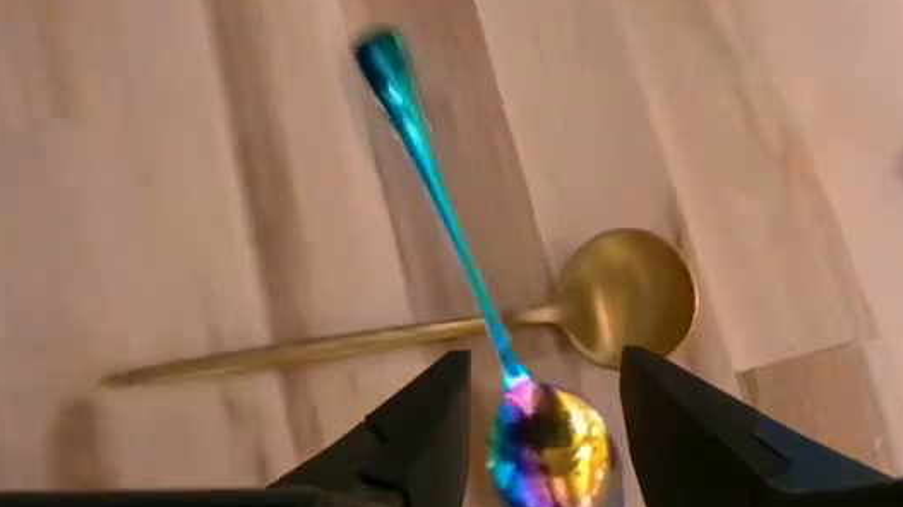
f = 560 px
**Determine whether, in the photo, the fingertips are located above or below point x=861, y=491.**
Above

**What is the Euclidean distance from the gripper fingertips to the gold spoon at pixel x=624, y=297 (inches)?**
About 2.1 in

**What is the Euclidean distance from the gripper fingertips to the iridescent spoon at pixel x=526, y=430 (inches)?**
About 1.7 in

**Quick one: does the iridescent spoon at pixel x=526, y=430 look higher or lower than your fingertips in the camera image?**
Lower

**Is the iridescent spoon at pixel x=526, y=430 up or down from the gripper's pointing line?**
Down

